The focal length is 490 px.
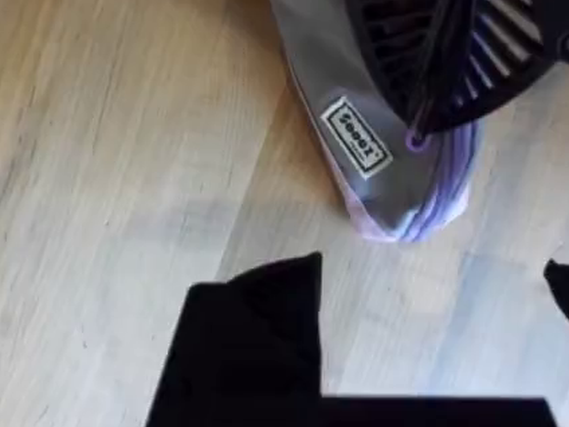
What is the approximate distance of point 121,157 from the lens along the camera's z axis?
0.970 feet

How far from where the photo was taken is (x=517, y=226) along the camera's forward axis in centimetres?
29.2

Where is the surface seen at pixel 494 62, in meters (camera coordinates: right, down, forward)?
(0.069, -0.049, 0.156)

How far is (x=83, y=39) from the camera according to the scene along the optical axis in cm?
29.6

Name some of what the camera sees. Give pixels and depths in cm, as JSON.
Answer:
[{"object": "small white label", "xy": [354, 134], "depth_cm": 24.1}]

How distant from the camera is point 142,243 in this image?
0.970 ft

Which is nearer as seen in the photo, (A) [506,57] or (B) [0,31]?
(A) [506,57]

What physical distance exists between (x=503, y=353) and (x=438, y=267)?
6.8cm

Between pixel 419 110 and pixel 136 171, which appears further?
pixel 136 171

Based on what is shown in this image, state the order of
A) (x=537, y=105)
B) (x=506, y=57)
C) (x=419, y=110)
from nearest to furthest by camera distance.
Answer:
(x=506, y=57)
(x=419, y=110)
(x=537, y=105)

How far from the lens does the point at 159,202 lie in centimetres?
29.5

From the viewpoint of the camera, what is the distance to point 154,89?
0.29 metres

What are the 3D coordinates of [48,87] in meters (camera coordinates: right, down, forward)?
(-0.135, -0.072, 0.296)

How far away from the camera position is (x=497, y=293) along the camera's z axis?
0.29 metres

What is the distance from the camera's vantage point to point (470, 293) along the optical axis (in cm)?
29.2

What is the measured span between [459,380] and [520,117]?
0.546ft

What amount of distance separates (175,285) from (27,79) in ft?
0.48

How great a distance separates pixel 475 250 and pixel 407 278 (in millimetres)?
46
